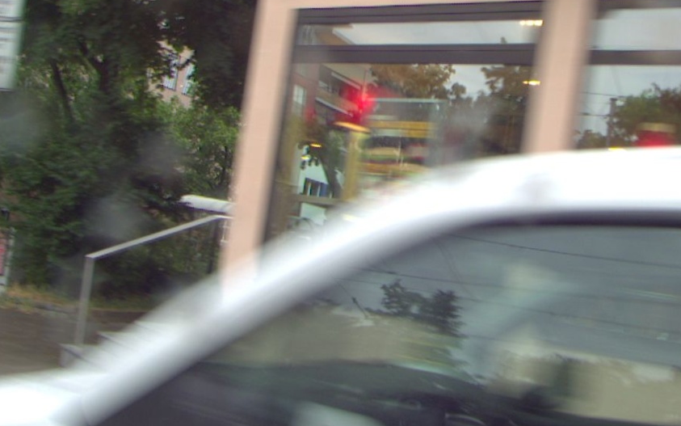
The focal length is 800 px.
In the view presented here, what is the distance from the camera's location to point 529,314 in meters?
1.35

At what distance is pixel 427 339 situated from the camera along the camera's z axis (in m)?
2.20

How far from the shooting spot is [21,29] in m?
6.12

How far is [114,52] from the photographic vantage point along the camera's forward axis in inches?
535

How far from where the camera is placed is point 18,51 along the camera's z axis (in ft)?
19.9
